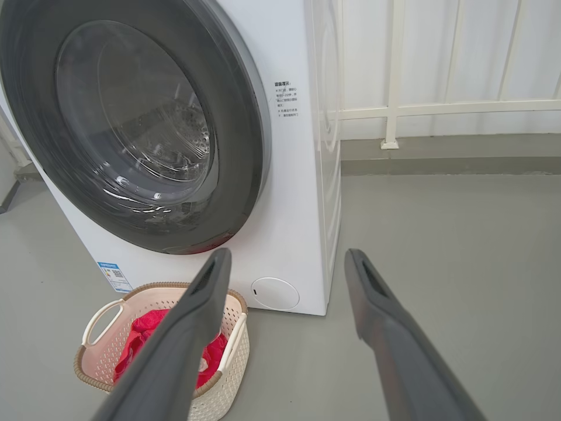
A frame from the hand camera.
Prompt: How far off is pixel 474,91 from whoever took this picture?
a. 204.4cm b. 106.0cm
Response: b. 106.0cm

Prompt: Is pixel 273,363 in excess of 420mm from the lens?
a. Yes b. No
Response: a. Yes

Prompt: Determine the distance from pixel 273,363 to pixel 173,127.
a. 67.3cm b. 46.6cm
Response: b. 46.6cm

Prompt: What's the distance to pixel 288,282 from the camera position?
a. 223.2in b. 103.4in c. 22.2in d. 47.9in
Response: c. 22.2in

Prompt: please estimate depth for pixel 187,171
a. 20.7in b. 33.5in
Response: a. 20.7in

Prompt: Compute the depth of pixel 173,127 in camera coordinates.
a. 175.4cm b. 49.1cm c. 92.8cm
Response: b. 49.1cm

